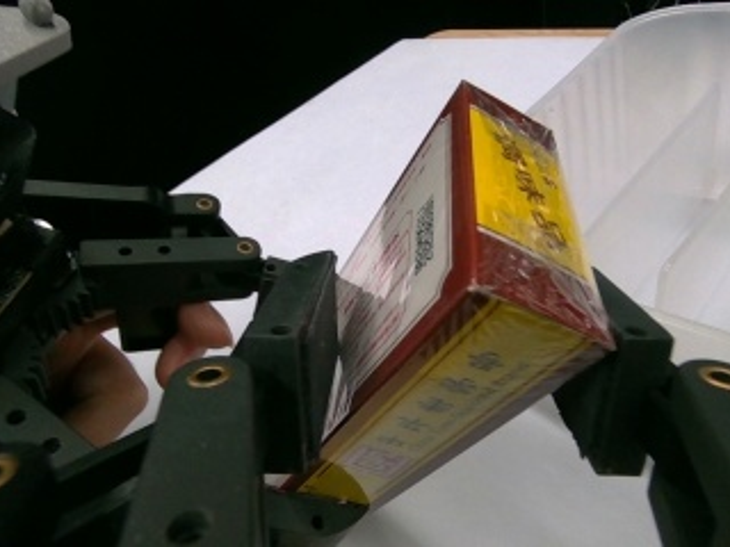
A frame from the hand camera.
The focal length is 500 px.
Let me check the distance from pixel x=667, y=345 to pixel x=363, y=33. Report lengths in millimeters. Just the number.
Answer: 1363
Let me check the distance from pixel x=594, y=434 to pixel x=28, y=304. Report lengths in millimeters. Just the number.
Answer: 129
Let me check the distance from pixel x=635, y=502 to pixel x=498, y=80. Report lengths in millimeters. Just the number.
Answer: 366
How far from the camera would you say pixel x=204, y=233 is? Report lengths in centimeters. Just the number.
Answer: 16.0
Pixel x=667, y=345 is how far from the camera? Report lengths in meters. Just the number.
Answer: 0.066
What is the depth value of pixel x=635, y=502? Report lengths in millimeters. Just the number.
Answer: 161
